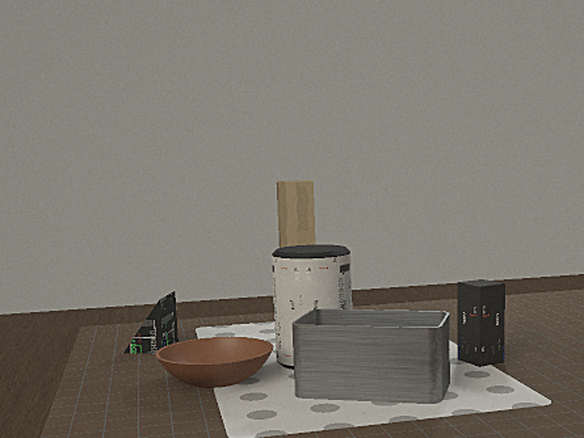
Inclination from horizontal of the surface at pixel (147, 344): 90°
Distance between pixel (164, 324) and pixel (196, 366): 18.3 cm
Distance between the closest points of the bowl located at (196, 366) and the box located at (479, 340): 17.5 cm
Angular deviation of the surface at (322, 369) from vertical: 0°
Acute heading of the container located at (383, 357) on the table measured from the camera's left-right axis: 18°
